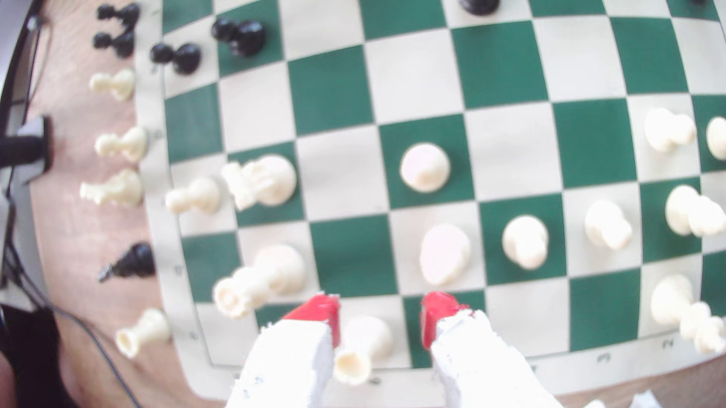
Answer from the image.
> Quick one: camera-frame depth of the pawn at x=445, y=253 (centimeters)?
I'd estimate 18.2 centimeters.
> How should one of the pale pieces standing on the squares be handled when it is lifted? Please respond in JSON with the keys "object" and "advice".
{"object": "pale game piece", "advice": "Approach from above, grip it gently around its upper part, and lift it straight up so that neighbouring pieces are not knocked over."}
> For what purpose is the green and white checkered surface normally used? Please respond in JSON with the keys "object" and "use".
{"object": "green and white checkered board", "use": "playing chess or similar board games"}
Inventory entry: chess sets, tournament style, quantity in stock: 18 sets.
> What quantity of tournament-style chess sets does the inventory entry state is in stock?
The entry states that 18 sets are in stock.
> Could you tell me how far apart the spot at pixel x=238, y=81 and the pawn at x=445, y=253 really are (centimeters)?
Straight line: 12.3 centimeters.
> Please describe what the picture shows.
The picture shows a gripper with red-tipped white fingers above a green and white chessboard holding light and dark pieces, with further pieces lying on the wooden surface beside it.
